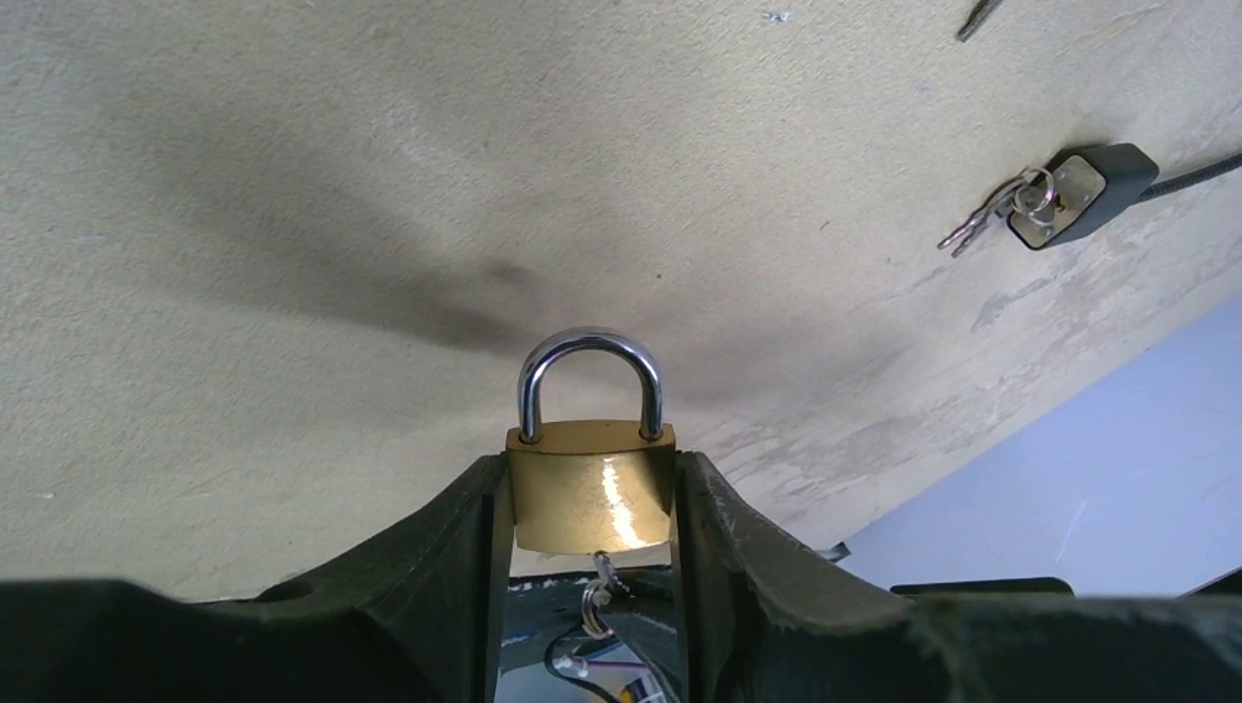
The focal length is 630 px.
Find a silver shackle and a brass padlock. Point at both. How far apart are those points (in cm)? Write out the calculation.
Silver shackle: at (583, 337), depth ~ 12.5 cm
Brass padlock: at (588, 465), depth ~ 13.4 cm
Offset in the image plane ~ 2.7 cm
Depth offset = 13.4 - 12.5 = 0.9 cm
Distance = sqrt(offset in the image plane**2 + depth offset**2) = sqrt(2.7**2 + 0.9**2) = 2.8 cm
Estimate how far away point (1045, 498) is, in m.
0.586
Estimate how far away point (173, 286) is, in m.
0.111
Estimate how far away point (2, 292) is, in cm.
9.9
